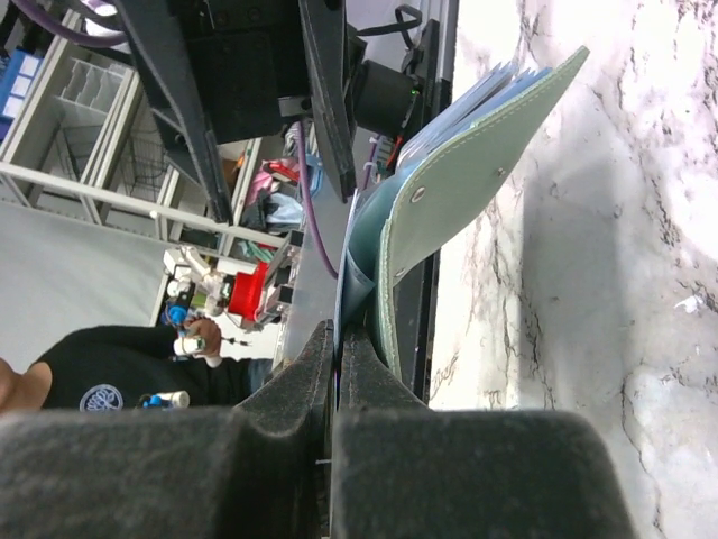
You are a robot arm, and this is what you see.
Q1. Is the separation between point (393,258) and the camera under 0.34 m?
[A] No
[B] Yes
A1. [B] Yes

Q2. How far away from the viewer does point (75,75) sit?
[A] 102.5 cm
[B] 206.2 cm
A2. [B] 206.2 cm

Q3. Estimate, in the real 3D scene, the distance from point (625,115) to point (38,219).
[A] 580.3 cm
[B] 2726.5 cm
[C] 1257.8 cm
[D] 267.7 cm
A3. [D] 267.7 cm

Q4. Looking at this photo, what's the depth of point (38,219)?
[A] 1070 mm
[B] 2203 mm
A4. [B] 2203 mm

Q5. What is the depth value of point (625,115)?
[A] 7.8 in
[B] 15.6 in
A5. [A] 7.8 in

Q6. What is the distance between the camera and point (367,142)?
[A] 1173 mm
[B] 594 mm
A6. [B] 594 mm

